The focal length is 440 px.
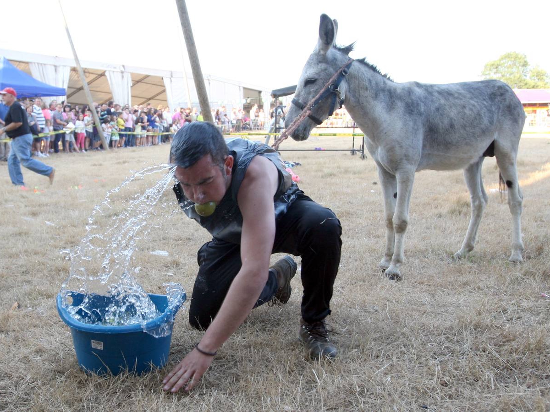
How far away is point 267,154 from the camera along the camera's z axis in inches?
99.7

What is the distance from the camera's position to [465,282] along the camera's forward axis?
3.61m

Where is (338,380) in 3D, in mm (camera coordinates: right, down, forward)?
(327, 899, 2275)

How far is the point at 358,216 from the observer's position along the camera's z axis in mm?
5857

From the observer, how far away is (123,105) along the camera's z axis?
23954 millimetres

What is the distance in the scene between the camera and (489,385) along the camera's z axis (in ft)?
7.30

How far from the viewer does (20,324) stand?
115 inches

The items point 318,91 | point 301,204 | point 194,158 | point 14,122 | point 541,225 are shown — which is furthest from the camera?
point 14,122

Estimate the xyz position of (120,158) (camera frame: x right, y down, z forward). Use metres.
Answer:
(-4.91, -1.53, 14.07)

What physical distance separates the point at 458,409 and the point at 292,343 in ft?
3.28

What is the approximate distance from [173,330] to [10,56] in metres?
18.3

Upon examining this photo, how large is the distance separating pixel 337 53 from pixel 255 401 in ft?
9.34

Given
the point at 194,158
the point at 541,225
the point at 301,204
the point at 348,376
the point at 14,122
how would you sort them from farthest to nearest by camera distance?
the point at 14,122
the point at 541,225
the point at 301,204
the point at 348,376
the point at 194,158

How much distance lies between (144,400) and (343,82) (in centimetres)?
279

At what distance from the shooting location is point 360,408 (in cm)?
208

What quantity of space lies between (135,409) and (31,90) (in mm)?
15978

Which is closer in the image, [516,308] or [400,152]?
[516,308]

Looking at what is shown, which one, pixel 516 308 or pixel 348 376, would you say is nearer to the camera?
pixel 348 376

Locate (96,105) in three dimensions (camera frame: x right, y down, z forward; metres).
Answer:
(-10.06, -5.65, 24.82)

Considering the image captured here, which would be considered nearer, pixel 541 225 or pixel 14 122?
pixel 541 225

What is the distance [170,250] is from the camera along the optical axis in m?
4.52

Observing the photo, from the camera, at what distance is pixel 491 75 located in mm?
79544

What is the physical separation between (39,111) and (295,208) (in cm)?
1462
